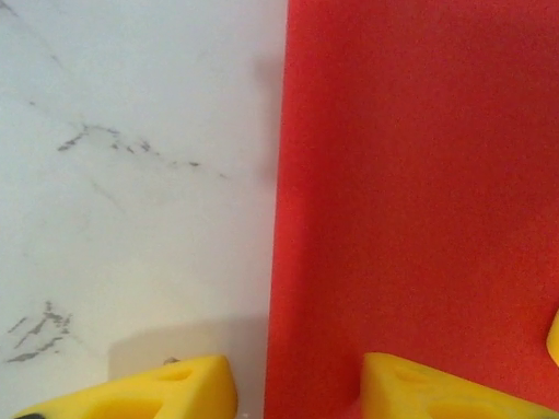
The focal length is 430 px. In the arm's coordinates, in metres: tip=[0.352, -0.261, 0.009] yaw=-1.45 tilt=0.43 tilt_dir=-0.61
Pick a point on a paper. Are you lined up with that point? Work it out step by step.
Paper: at (444, 199)
Where the gripper would land: (292, 374)
Offset right in the picture ≈ 0.034 m
Offset up in the picture ≈ 0.038 m
Picture right, in the arm's axes = (cos(yaw), sin(yaw)) = (cos(-1.45), sin(-1.45)) = (0.121, -0.993)
Picture up, in the arm's axes = (-sin(yaw), cos(yaw)) = (0.993, 0.121)
Move = offset right × picture right + offset up × picture up = 0.034 × (0.121, -0.993) + 0.038 × (0.993, 0.121) = (0.042, -0.029) m
Goal = tip + move = (0.352, -0.261) + (0.042, -0.029) = (0.394, -0.290) m
Distance to move = √(0.042² + (-0.029)²) = 0.051 m
Lined up (within 0.02 m)? 0.051 ≥ 0.02, so no
